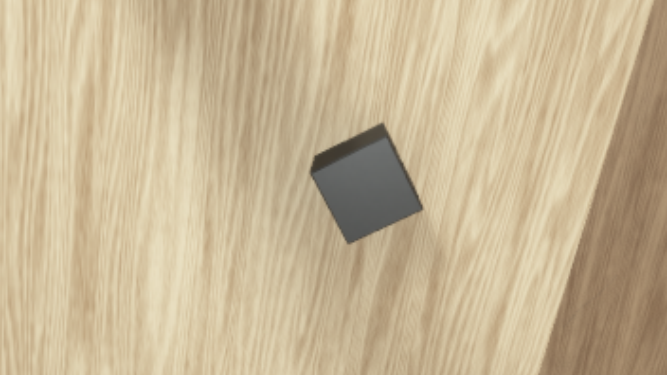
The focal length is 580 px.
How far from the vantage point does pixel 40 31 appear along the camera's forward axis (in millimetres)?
319

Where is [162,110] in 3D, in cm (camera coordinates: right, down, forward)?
(-9.5, -4.3, 32.8)

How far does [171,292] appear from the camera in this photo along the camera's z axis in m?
0.356

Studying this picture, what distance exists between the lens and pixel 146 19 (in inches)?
12.42

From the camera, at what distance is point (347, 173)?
289mm

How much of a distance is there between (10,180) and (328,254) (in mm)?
191

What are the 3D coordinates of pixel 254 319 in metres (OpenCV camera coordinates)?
(-0.048, 0.081, 0.358)

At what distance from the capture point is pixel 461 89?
319 mm

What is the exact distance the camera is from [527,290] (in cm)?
34.7

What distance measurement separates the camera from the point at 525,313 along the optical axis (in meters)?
0.351

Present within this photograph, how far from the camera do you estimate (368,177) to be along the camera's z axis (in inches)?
11.38
